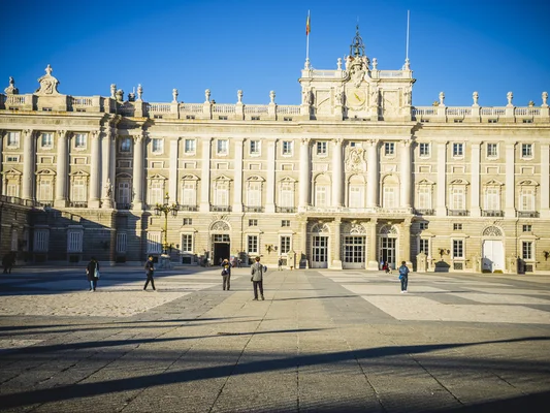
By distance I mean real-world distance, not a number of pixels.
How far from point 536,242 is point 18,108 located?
5575 centimetres

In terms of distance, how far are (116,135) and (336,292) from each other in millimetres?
39521

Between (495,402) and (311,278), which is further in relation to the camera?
(311,278)

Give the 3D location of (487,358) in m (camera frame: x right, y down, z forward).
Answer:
(4.09, 2.92, 10.40)

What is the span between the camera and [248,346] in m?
11.3

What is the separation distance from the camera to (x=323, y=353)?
35.0ft

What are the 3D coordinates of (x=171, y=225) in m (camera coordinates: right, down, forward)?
(-11.00, 2.04, 57.76)

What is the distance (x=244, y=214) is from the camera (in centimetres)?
5791

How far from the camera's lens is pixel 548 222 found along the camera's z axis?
5675 cm

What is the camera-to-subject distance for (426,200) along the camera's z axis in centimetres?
5783

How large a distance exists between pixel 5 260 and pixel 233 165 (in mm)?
27386

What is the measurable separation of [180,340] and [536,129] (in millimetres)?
55580

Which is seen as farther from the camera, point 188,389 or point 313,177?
point 313,177

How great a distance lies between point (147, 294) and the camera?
22.6m

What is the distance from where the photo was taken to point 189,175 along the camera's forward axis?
191 ft

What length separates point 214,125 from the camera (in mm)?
58350

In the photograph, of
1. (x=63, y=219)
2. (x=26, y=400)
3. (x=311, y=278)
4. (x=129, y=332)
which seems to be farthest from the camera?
(x=63, y=219)

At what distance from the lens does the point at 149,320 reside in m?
14.9

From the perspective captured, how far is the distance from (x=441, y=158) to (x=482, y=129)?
5.28 m

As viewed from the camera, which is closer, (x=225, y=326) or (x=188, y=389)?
(x=188, y=389)

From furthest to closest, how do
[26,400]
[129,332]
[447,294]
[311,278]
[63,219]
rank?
[63,219], [311,278], [447,294], [129,332], [26,400]

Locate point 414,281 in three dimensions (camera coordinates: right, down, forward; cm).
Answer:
(954, 512, 3705)

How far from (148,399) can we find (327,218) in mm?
49241
